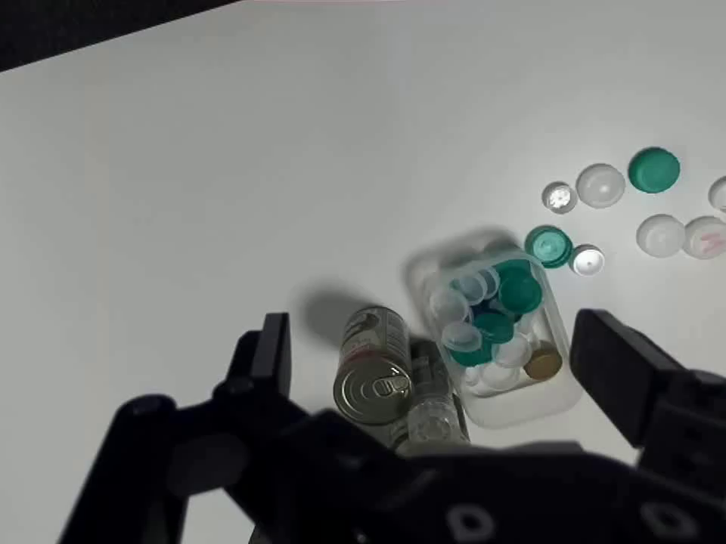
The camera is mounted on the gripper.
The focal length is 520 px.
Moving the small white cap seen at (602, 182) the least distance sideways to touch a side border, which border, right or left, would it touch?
right
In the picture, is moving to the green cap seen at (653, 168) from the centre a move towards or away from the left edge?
away from
